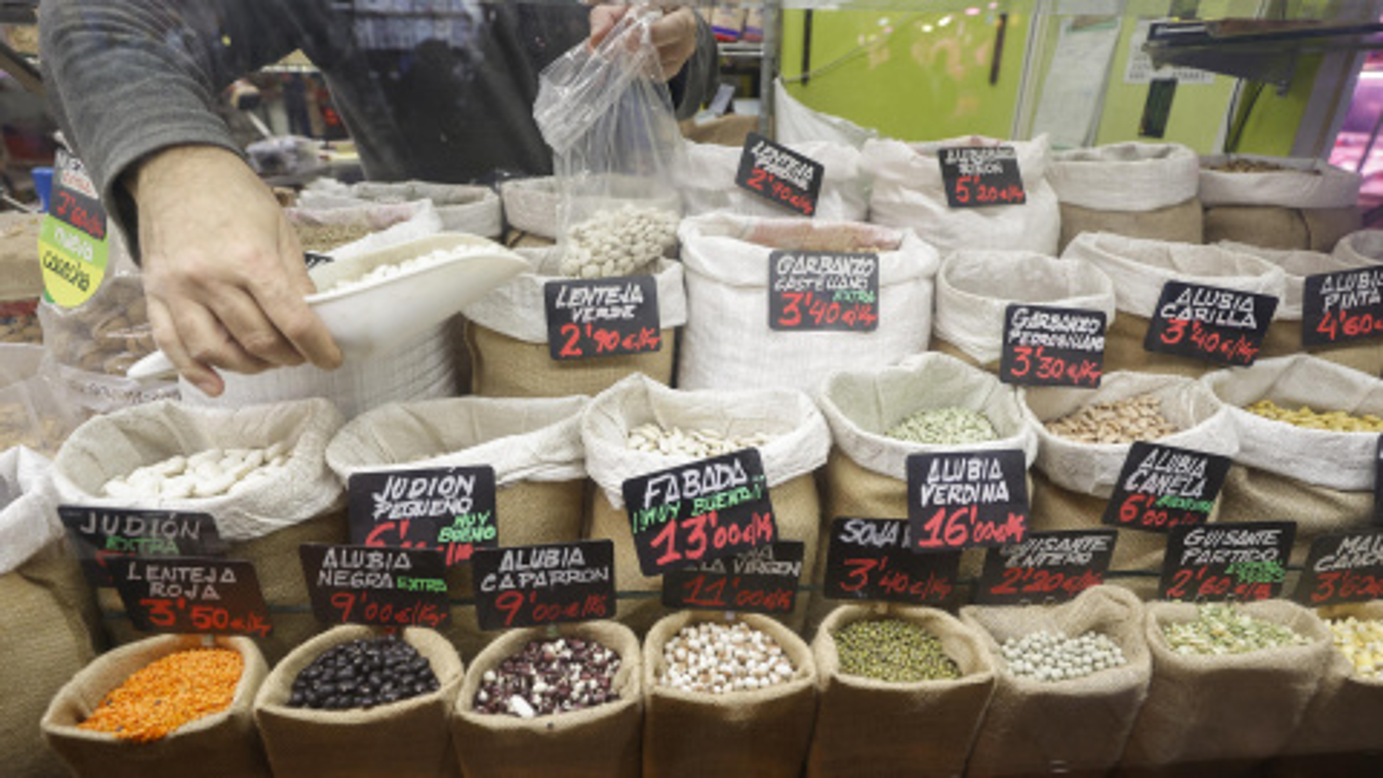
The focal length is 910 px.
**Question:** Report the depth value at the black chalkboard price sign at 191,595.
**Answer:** About 33.0 inches from the camera.

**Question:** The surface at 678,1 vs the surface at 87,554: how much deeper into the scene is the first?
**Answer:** That's about 6.0 inches.

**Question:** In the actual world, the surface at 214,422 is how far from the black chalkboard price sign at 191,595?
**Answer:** roughly 7.6 inches

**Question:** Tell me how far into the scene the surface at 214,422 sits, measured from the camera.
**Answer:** Roughly 37.3 inches.

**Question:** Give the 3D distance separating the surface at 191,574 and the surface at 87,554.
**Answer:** Just about 4.0 inches.

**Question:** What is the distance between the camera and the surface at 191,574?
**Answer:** The camera is 32.5 inches from the surface at 191,574.

